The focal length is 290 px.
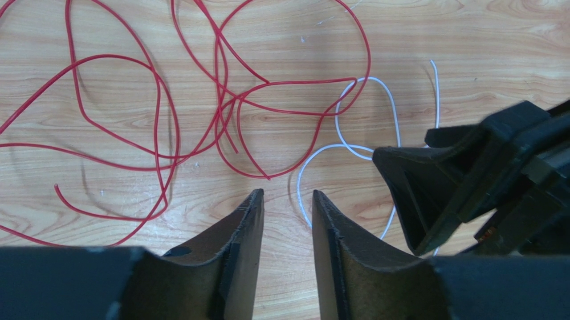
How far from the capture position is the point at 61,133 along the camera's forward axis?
0.190 m

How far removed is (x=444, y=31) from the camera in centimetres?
24.9

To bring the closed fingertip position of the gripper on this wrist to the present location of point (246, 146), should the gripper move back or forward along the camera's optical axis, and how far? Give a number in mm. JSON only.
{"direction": "forward", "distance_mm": 70}

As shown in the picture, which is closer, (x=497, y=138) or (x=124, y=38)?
(x=497, y=138)

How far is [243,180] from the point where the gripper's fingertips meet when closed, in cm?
7.9

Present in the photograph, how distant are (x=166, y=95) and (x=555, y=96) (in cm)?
36.1

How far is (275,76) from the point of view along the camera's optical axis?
21.9 centimetres

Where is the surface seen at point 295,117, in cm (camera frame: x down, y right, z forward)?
(-3.5, 0.5, 22.6)

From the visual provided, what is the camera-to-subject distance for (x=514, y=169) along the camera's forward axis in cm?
10.3

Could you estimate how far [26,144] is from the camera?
17.6 centimetres

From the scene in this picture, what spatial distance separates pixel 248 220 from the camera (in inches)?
3.97

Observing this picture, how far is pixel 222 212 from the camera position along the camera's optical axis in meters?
0.219

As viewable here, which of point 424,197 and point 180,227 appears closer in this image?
point 424,197

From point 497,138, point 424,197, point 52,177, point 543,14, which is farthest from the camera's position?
point 543,14

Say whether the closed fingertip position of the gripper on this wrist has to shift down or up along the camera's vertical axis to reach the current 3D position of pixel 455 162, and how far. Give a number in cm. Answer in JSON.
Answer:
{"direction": "up", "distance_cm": 1.9}

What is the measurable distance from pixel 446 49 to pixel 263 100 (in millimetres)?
169

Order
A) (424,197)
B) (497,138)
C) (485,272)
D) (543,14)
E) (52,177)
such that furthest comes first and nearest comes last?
(543,14) → (52,177) → (424,197) → (497,138) → (485,272)

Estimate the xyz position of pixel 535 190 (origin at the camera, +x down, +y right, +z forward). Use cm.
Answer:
(1.0, 9.1, 10.6)

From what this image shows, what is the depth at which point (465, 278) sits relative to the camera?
0.103 feet

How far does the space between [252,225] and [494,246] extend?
0.366ft

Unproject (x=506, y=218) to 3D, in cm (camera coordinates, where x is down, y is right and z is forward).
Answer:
(2.4, 9.2, 12.1)

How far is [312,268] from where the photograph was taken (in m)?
0.241

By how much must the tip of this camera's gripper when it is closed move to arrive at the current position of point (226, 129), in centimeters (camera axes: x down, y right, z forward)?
(-4.3, -4.4, 5.7)

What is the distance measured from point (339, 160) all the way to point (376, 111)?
0.052 metres

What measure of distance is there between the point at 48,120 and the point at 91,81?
0.038 metres

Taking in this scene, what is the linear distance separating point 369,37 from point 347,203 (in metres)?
0.138

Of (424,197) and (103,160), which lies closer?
(424,197)
